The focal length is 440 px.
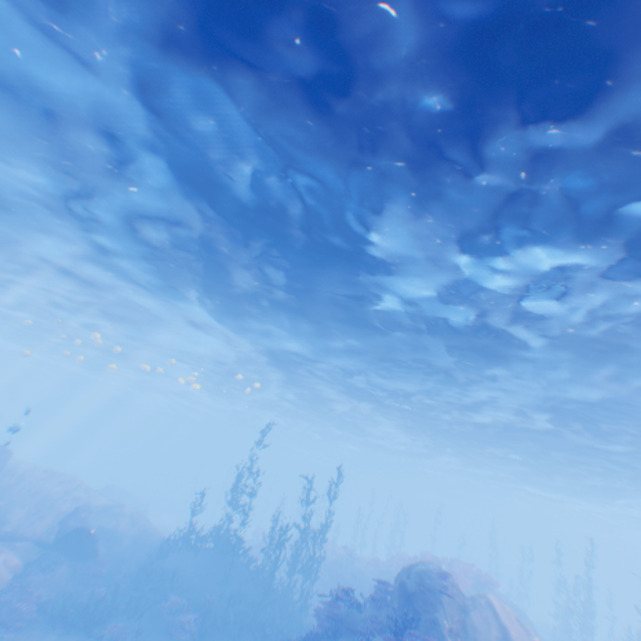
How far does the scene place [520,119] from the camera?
298 inches

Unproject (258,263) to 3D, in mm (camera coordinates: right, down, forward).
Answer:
(-2201, -2113, 16341)

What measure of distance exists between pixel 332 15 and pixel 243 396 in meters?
40.7

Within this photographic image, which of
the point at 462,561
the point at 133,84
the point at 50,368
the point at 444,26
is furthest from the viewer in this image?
the point at 50,368

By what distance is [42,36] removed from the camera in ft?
31.1

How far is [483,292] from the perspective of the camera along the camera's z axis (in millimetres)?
13418

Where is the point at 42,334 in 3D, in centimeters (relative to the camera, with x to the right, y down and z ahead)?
(-2613, 115, 4446)

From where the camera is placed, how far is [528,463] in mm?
36017

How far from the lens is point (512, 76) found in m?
6.90

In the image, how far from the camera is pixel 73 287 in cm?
2635

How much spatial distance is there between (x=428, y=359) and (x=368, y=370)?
4989mm

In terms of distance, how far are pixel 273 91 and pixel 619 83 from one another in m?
6.20

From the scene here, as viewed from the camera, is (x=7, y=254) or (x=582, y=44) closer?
(x=582, y=44)

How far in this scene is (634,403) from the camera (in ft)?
58.5

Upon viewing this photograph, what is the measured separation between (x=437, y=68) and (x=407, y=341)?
13.0m

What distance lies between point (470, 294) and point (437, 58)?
8.08 m

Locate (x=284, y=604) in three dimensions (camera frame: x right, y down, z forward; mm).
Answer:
(-1564, 13259, 21541)

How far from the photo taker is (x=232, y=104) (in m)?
9.50

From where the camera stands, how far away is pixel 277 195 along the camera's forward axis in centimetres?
1203

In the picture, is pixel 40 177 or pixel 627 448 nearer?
pixel 40 177

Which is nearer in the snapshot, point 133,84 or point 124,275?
point 133,84

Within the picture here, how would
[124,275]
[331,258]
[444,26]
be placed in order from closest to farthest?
[444,26] < [331,258] < [124,275]

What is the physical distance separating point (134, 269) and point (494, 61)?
58.9 feet
